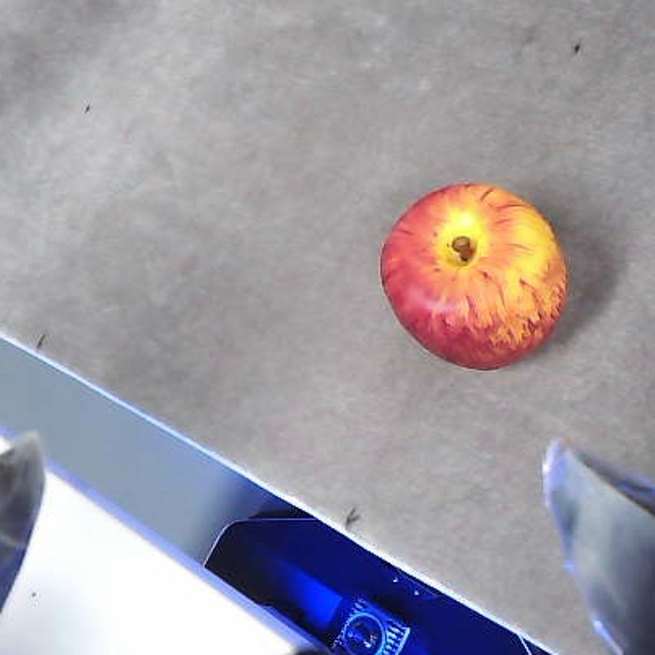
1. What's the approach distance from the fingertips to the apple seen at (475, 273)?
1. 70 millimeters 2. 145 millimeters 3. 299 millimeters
2. 145 millimeters
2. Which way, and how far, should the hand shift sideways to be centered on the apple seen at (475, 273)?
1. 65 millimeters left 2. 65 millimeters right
2. 65 millimeters right
